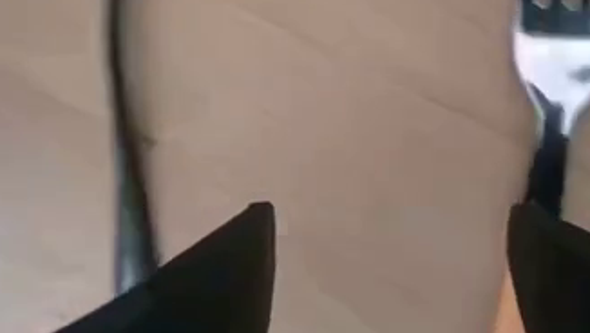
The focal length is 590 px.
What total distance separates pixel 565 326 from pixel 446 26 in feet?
0.24

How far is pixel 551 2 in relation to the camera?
0.12m

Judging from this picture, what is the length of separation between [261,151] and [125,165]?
4.4cm

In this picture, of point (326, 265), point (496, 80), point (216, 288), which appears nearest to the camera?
point (216, 288)

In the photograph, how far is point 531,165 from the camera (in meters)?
0.13

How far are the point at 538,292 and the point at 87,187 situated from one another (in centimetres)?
13.8

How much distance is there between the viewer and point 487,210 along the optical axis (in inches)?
5.37

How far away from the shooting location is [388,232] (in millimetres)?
148

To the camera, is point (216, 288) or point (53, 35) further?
point (53, 35)

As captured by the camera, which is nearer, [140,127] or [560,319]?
[560,319]

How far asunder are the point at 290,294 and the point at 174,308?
0.10 metres

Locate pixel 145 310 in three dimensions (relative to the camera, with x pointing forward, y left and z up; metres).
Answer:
(0.065, 0.016, -0.015)

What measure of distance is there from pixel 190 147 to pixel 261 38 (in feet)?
0.12

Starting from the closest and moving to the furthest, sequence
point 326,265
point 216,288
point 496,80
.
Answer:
point 216,288
point 496,80
point 326,265

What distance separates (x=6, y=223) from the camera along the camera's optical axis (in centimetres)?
20.1

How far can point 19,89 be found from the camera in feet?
0.60

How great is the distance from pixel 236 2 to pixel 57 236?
99 mm

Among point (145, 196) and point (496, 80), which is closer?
point (496, 80)

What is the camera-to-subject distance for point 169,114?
0.17m

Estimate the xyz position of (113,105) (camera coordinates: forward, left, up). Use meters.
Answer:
(0.171, 0.052, 0.018)

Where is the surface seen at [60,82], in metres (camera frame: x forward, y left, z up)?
(0.177, 0.069, 0.025)

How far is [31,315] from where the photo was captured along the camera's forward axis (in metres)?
0.21

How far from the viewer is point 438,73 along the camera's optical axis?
0.435 ft
